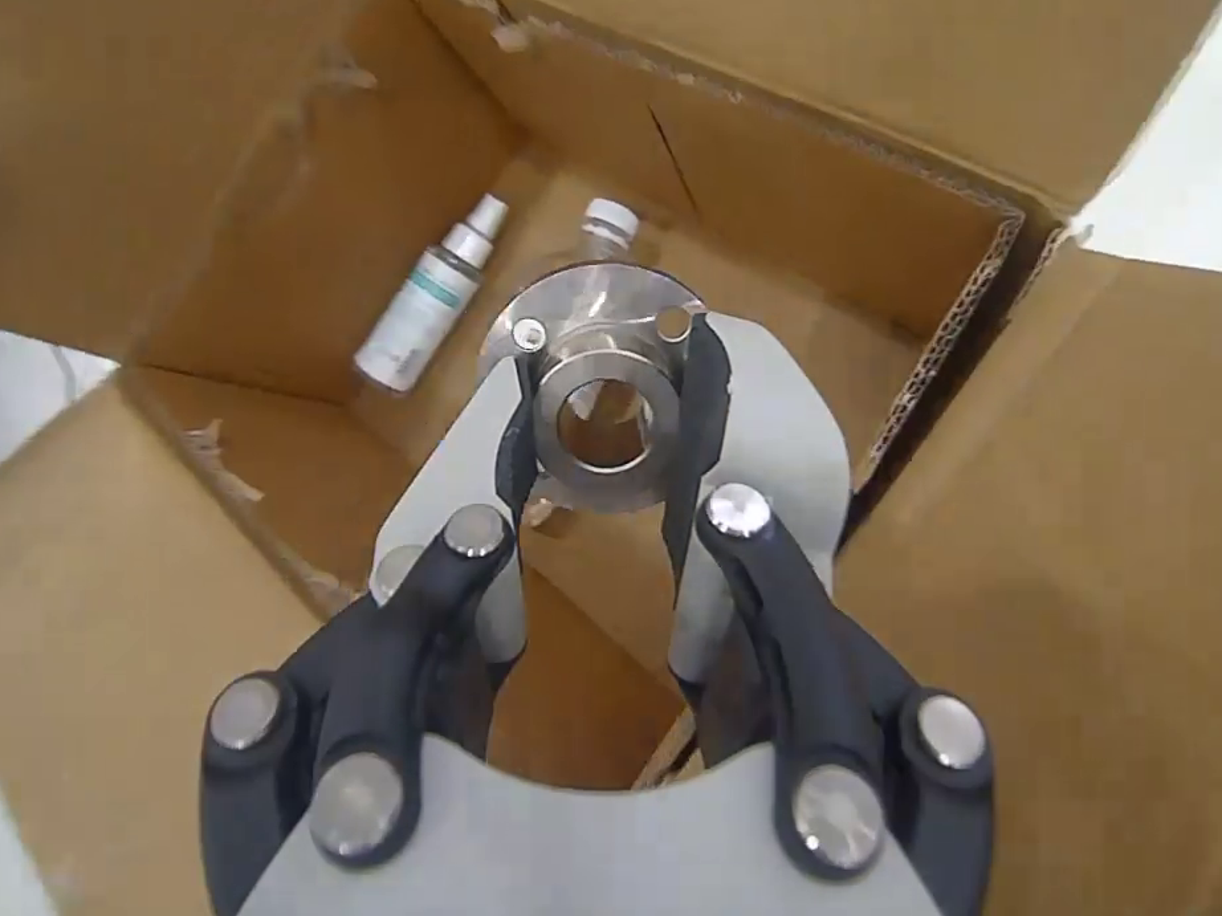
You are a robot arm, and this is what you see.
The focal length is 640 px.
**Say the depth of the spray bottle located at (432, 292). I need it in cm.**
39.2 cm

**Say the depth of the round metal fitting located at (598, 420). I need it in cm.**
13.5 cm

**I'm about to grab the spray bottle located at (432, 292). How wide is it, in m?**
0.039 m

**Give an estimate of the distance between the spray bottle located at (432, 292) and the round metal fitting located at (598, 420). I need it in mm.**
284 mm

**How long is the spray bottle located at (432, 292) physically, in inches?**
5.5 in

